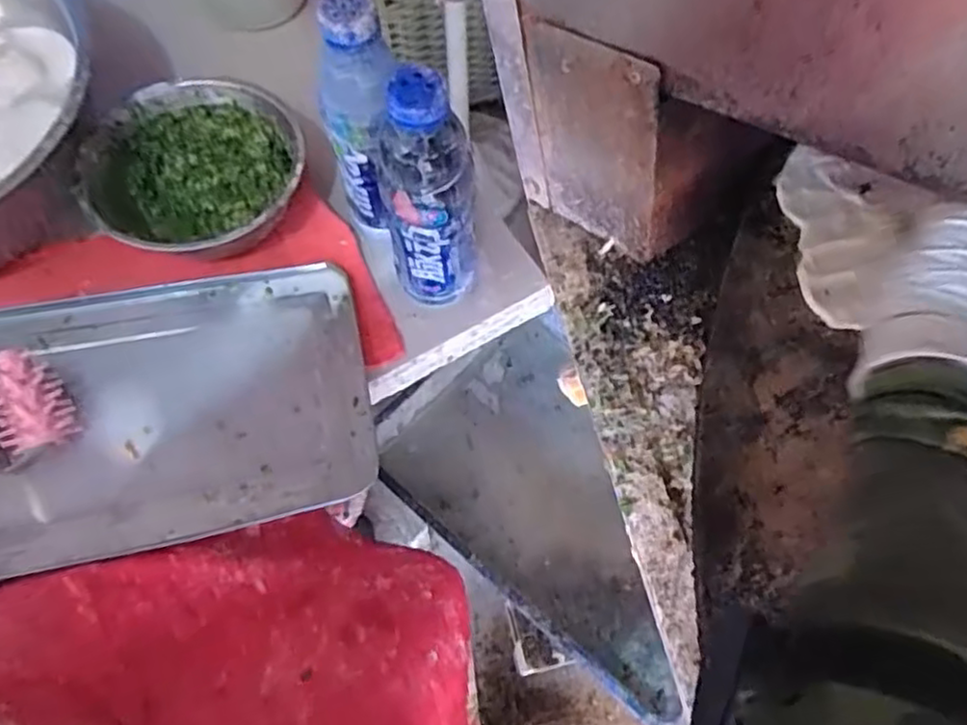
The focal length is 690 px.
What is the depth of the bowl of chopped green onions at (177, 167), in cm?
63.1
